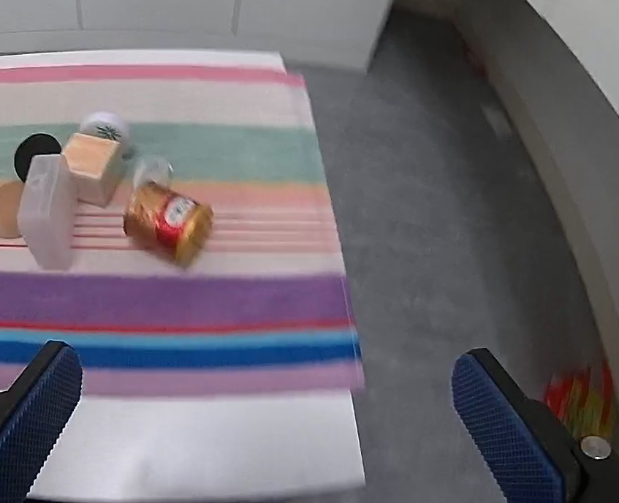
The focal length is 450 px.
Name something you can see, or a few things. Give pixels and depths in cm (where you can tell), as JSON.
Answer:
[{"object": "flat tan cork disc", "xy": [6, 213], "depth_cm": 36.7}, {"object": "frosted translucent rectangular plastic case", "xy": [50, 213], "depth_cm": 31.2}, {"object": "white round jar", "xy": [105, 125], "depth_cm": 39.9}, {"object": "pale wooden cube-shaped box", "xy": [94, 165], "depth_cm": 37.9}, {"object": "white table", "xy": [189, 461], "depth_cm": 31.7}, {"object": "small clear glass", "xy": [153, 172]}]

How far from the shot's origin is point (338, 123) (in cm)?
122.2

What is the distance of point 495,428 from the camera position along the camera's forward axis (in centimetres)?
9.2

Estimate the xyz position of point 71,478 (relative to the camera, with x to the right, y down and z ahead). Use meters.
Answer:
(-0.177, 0.181, 0.282)

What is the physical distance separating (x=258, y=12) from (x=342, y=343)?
1086mm

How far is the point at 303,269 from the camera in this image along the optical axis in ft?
1.407

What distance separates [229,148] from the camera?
0.485 m

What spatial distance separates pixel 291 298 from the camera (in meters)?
0.411

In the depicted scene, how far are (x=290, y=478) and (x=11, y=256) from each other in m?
0.319

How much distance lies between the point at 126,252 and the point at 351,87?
3.615ft

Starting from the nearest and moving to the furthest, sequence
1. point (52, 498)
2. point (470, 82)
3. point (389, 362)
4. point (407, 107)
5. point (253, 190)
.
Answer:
1. point (52, 498)
2. point (253, 190)
3. point (389, 362)
4. point (407, 107)
5. point (470, 82)

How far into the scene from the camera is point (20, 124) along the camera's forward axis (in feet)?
1.417

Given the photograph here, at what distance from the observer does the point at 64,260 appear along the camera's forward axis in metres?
0.357

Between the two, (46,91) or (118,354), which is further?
(46,91)

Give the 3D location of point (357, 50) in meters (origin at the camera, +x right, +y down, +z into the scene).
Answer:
(0.160, -0.626, 1.313)

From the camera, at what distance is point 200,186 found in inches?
17.64

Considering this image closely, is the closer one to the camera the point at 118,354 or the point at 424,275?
the point at 118,354

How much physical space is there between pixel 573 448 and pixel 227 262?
1.200ft
